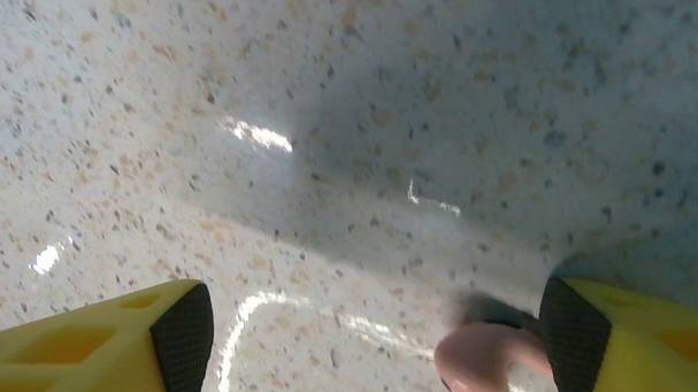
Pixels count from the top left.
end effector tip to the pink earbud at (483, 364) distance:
2.5cm
